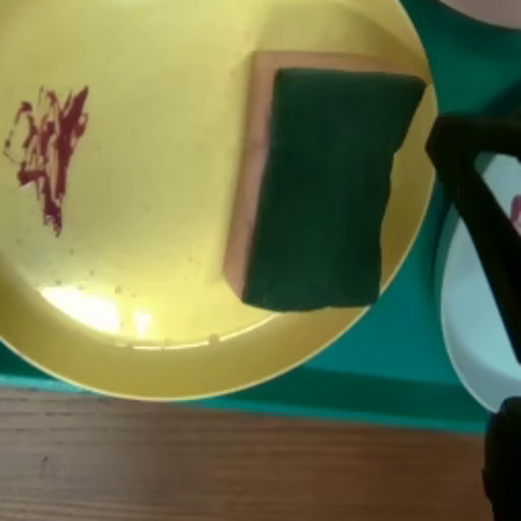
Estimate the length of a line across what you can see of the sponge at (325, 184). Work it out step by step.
Physical size ≈ 5.4 cm
Edges: (241, 172), (387, 193)
Apparent size = √((387 − 241)² + (193 − 172)²) = 148 px
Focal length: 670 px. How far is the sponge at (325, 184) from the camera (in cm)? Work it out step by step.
Depth = focal length × physical size / apparent size = 670 × 5.4 / 148 = 24.4 cm
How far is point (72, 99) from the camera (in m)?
0.24
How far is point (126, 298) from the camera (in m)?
0.27
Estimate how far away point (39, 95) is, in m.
0.24
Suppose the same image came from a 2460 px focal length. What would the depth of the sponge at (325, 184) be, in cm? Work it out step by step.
Depth = focal length × physical size / apparent size = 2460 × 5.4 / 148 = 89.8 cm
